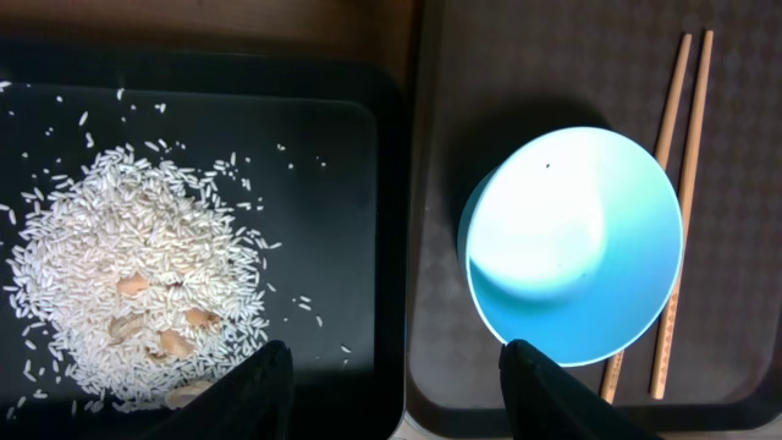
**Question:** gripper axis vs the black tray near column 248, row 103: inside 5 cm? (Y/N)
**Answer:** N

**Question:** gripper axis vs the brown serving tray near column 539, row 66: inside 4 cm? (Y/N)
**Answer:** N

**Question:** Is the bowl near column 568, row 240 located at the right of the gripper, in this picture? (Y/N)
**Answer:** Y

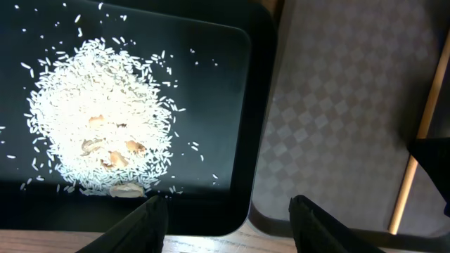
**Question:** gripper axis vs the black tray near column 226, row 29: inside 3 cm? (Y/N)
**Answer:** N

